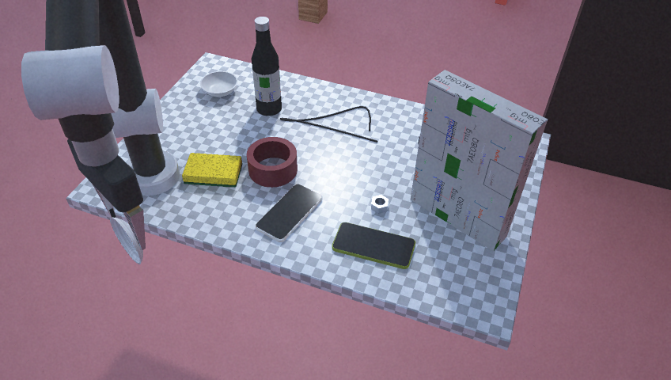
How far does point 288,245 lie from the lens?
1.118 m

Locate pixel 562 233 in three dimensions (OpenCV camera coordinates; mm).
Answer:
(907, 173, 2371)

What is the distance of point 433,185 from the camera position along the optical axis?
113.0 centimetres

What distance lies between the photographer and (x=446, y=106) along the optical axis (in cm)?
99.6

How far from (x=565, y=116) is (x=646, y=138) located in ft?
1.071

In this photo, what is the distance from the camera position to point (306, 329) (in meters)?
2.053

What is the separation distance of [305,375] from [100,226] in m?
1.050

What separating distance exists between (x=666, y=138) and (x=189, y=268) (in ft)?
6.411

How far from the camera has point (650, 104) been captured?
2.309m

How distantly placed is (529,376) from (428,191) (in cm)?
110.1

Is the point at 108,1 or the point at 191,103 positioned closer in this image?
the point at 108,1

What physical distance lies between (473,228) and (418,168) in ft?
0.502

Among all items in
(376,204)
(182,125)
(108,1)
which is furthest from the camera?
(182,125)

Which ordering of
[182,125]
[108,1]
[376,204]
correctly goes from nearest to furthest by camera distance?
[108,1]
[376,204]
[182,125]

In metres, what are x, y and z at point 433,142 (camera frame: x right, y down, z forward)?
(0.176, -0.085, 1.066)

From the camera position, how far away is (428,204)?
1.171 meters

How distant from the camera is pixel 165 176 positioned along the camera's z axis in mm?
1191

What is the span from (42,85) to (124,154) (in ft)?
1.978

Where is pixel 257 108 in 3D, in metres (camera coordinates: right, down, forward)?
(-0.182, -0.191, 1.383)

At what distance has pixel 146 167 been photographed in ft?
3.842

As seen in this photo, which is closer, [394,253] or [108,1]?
[108,1]

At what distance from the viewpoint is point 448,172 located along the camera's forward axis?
1081mm
